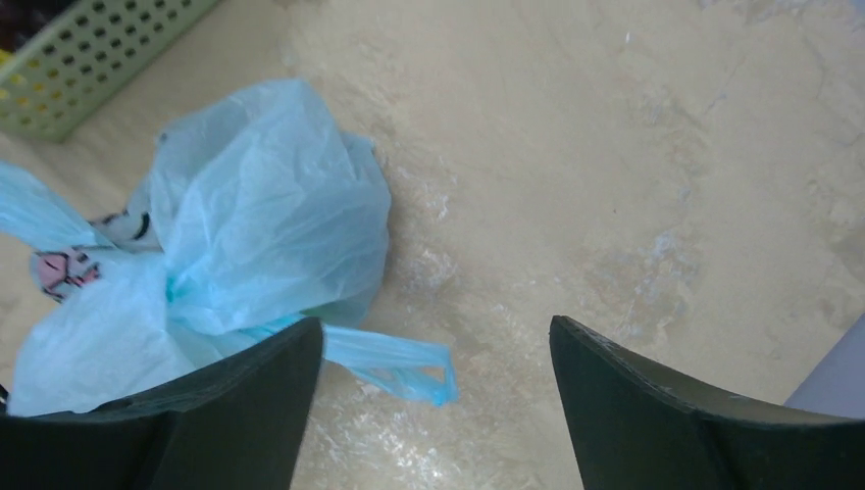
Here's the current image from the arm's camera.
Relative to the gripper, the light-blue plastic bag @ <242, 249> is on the left.
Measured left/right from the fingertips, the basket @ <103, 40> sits two hundred thirty-nine millimetres to the left.
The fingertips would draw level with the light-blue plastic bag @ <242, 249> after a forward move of seventy-seven millimetres.
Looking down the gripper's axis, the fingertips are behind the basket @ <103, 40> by two hundred forty-two millimetres.
